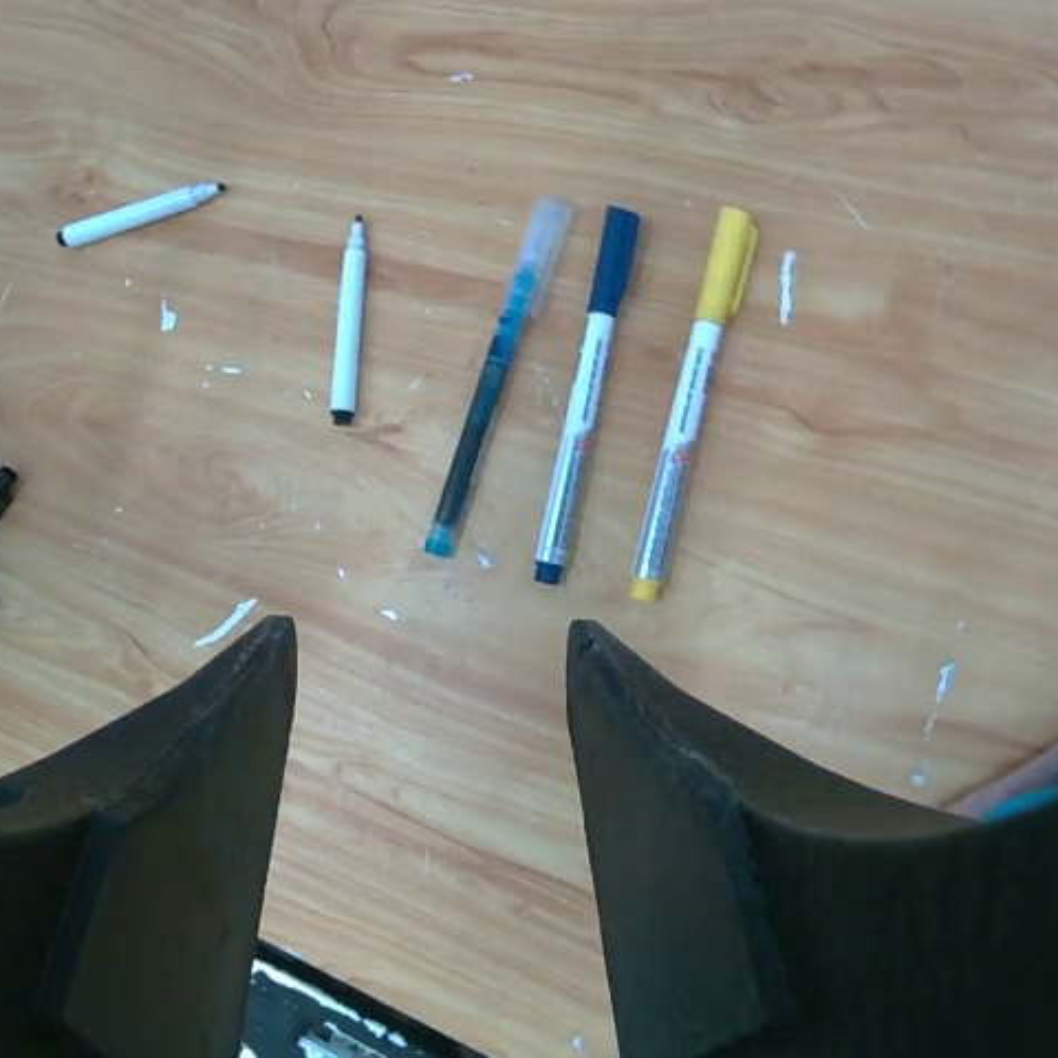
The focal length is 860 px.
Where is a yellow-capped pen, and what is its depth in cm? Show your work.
Pixel: (735, 243)
Edge pixels: (645, 599), (742, 212)
Size in pixels = sqrt((742 - 645)^2 + (599 - 212)^2) = 399 px
Physical size: about 13.9 cm
Depth = focal length * physical size / size in pixels = 860 * 13.9 / 399 = 30.0 cm
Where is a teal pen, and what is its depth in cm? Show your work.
Pixel: (547, 225)
Edge pixels: (438, 556), (557, 199)
Size in pixels = sqrt((557 - 438)^2 + (556 - 199)^2) = 376 px
Physical size: about 14.2 cm
Depth = focal length * physical size / size in pixels = 860 * 14.2 / 376 = 32.5 cm
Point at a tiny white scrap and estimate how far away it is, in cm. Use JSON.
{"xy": [787, 258], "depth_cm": 30.2}
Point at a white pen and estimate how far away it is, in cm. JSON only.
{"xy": [181, 199], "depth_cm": 37.1}
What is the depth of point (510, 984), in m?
0.305
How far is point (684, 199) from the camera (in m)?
0.315
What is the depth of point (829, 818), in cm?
6.7
